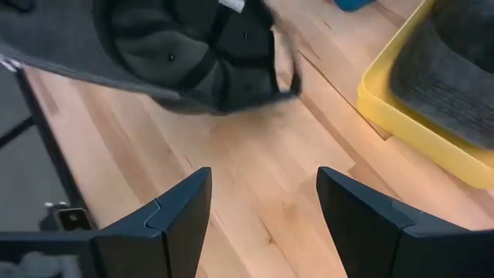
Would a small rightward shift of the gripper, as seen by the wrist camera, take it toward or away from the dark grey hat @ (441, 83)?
toward

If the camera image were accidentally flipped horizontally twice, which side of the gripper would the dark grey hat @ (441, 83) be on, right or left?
right

